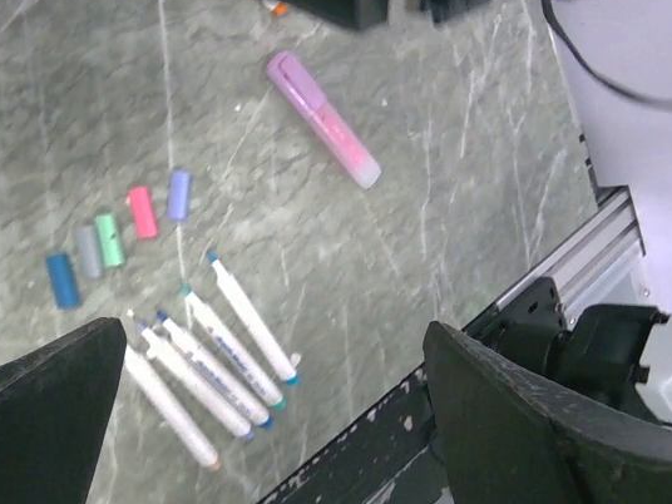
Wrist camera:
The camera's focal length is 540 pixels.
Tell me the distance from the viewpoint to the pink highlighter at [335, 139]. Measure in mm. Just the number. 400
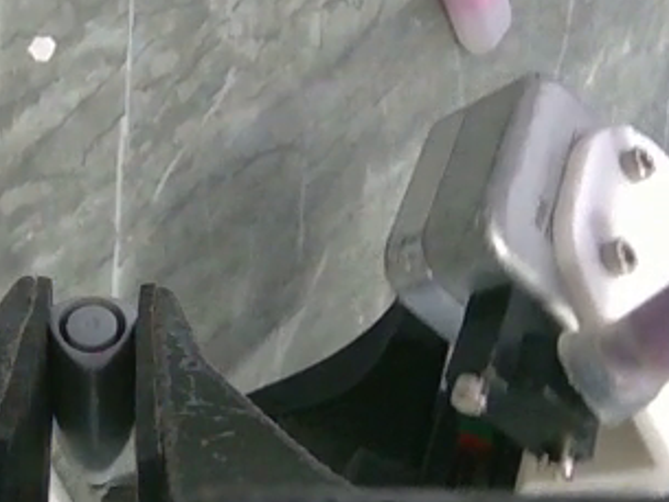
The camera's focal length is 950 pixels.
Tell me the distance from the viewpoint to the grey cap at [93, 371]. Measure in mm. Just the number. 123
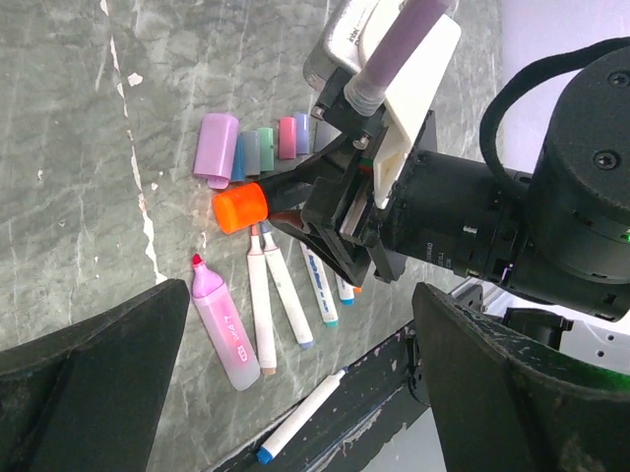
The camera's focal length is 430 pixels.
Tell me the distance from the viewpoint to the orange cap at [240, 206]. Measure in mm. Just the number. 272
